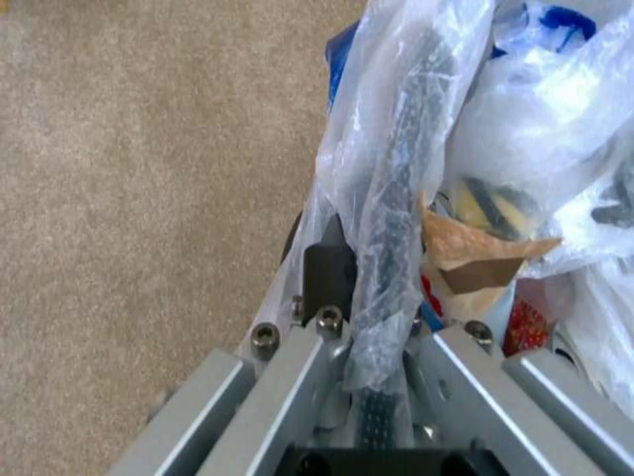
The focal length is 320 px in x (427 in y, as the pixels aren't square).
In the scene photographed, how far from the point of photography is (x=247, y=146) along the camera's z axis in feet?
1.593

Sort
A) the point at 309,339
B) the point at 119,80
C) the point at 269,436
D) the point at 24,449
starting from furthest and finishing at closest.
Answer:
the point at 119,80 > the point at 24,449 > the point at 309,339 > the point at 269,436

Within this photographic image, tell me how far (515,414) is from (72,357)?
456 millimetres

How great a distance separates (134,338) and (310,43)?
443 millimetres

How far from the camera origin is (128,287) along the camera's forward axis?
0.403 meters

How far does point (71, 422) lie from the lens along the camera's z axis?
36.3cm

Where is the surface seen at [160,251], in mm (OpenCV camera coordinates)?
(-203, 12, 422)

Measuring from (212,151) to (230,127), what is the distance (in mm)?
41

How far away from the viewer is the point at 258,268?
44.3 cm

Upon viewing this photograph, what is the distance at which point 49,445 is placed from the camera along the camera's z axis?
355 millimetres

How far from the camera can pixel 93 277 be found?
1.302 feet

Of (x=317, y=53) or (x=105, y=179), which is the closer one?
(x=105, y=179)

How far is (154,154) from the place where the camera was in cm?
45.2

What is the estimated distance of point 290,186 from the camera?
484mm

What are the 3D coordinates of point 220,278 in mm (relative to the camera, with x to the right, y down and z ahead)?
(-126, 39, 430)

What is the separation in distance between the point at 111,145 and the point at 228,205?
0.173m

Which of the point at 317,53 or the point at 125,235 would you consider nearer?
the point at 125,235

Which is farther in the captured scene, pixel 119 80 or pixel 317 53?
pixel 317 53

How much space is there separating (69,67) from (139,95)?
0.102 meters

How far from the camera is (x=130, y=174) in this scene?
1.437 feet

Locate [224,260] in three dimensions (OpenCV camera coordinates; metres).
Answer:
(-0.123, 0.021, 0.437)

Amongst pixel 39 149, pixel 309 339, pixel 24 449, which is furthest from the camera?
pixel 39 149

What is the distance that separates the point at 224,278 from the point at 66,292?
0.187 meters
